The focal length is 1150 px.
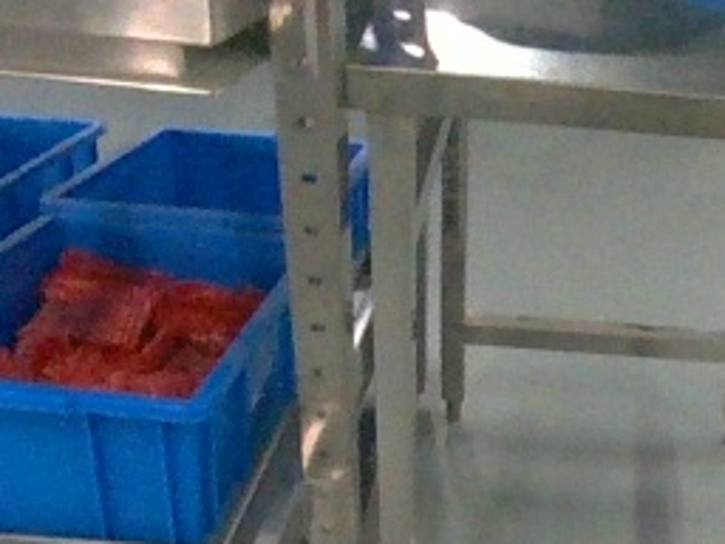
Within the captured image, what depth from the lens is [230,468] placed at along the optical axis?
44.93 inches

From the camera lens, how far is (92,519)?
3.623 ft

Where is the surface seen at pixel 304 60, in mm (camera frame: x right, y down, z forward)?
(-41, -162, 959)

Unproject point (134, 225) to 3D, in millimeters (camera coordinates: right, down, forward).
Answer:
(-267, -50, 1479)

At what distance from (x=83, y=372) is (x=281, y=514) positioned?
11.12 inches

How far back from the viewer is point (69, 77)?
854 millimetres

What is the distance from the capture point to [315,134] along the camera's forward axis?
990 mm

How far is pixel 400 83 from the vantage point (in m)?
0.991

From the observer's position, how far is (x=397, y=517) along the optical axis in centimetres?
123.4

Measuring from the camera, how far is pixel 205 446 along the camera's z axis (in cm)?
106.5

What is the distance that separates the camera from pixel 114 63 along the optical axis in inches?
33.36

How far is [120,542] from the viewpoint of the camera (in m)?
1.098

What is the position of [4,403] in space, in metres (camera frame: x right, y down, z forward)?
(-0.304, 0.117, 1.051)

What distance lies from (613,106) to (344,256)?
27.1cm
